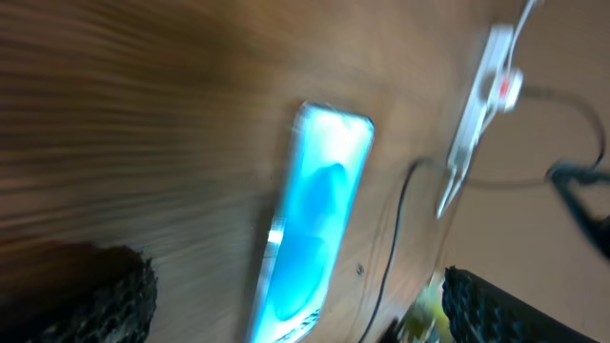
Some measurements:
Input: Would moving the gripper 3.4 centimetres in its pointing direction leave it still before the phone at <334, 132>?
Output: Yes.
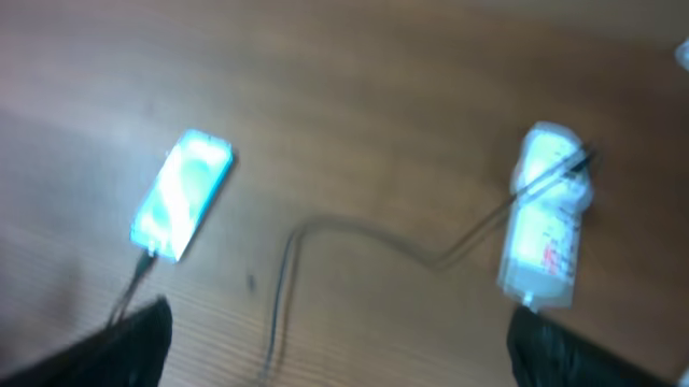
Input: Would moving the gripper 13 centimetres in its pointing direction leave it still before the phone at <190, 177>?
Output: Yes.
